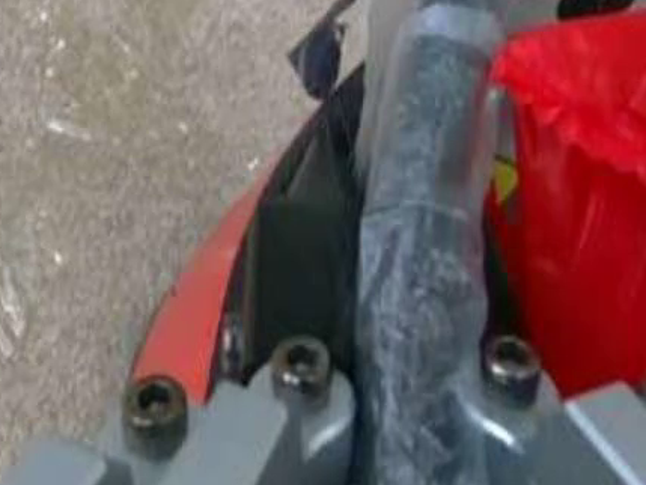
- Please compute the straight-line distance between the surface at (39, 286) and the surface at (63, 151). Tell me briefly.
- Close to 6.0 cm.
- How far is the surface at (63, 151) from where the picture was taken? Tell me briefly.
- The depth is 39.1 cm.
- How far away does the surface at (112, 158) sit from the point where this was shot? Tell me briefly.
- Approximately 40.0 cm.
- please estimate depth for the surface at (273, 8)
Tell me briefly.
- I'd estimate 47.9 cm.
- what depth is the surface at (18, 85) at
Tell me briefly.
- Maybe 39.4 cm.
